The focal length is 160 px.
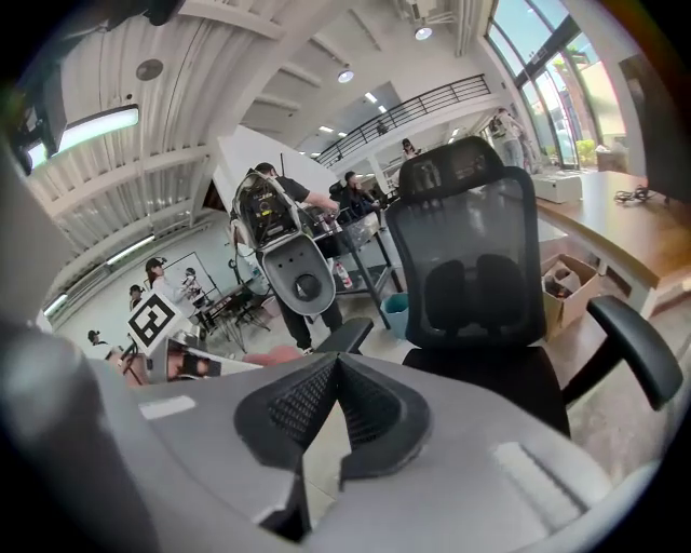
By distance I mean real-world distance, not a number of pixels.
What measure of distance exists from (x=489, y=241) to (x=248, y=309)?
321.2 centimetres

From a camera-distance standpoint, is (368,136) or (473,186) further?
(368,136)

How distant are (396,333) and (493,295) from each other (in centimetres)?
81.6

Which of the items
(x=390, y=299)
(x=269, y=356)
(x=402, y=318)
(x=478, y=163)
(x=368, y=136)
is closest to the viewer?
(x=269, y=356)

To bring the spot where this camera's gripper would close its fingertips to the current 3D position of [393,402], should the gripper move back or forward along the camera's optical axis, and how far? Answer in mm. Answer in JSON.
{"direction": "back", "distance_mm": 53}

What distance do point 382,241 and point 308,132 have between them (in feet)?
19.542

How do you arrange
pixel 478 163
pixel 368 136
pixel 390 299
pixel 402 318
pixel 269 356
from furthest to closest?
pixel 368 136, pixel 390 299, pixel 402 318, pixel 478 163, pixel 269 356

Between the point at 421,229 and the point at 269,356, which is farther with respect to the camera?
the point at 421,229

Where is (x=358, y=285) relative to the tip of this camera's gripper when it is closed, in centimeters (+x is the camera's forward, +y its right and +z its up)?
(127.2, 14.7, -7.1)

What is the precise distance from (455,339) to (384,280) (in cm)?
87.2

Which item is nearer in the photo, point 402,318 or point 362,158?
point 402,318

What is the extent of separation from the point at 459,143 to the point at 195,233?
5587 mm

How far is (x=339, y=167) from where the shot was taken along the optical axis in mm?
5830

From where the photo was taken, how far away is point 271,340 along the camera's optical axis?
195.8 cm

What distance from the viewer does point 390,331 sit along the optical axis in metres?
1.243

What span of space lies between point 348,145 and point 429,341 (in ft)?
23.265

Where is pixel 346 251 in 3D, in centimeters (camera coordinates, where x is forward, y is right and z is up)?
(106.9, 2.2, 13.3)

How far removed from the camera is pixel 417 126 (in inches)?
159.50

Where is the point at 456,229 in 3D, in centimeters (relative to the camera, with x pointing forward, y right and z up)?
(45.6, 36.7, 13.4)

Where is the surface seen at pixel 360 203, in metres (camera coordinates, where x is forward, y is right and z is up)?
(2.739, 0.308, 1.191)

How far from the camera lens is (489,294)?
0.396m

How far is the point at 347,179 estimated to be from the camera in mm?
2645

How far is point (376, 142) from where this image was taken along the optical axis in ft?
16.029

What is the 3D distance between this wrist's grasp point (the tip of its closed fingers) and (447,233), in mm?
537

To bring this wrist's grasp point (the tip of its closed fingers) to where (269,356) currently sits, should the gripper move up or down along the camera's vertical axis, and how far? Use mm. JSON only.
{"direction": "down", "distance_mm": 63}

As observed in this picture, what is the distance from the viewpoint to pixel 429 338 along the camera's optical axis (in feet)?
1.752

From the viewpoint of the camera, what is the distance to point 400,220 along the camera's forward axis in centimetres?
56.2
